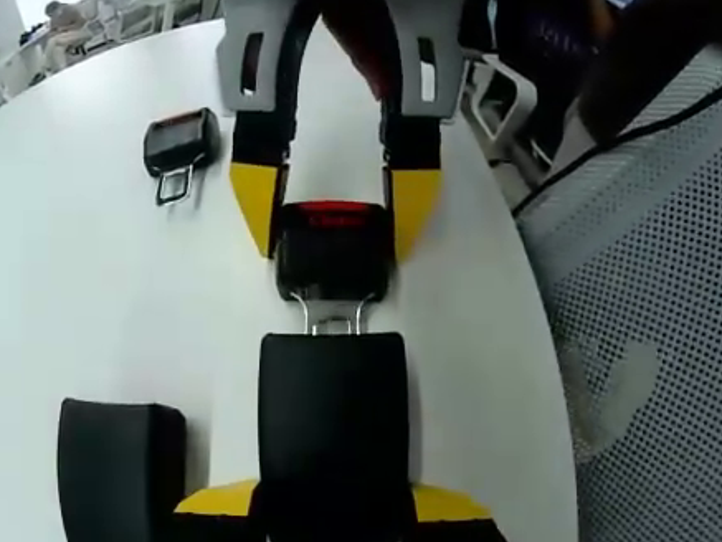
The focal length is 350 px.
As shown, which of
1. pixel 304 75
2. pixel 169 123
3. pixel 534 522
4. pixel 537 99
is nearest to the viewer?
pixel 534 522

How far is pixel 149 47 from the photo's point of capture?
38.0 centimetres

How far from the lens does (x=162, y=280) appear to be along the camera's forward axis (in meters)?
0.161

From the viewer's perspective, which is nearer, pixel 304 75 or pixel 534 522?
pixel 534 522

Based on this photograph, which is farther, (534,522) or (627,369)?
(627,369)

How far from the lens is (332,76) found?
29.5cm

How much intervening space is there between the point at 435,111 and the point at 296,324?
0.113 m

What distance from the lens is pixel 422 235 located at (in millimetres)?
191

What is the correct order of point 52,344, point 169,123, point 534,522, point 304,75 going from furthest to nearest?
point 304,75 → point 169,123 → point 52,344 → point 534,522

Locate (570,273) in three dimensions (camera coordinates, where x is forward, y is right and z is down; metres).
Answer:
(0.177, 0.121, -0.002)

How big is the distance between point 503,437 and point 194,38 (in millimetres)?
563

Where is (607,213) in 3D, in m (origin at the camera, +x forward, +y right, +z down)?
(0.156, 0.135, -0.035)

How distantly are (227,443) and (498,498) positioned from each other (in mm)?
118

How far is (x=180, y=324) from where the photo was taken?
5.86 inches

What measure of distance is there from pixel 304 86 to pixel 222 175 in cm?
13.4

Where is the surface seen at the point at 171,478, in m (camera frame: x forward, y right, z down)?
(0.097, -0.069, 0.074)

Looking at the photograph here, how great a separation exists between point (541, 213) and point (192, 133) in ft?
0.743

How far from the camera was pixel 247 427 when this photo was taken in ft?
0.418

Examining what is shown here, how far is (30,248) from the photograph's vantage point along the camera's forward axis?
0.165 m

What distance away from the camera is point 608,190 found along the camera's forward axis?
155 mm

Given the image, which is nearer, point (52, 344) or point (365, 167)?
point (52, 344)

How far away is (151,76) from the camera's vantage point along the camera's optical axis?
0.305 m

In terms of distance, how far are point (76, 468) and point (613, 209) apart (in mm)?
273
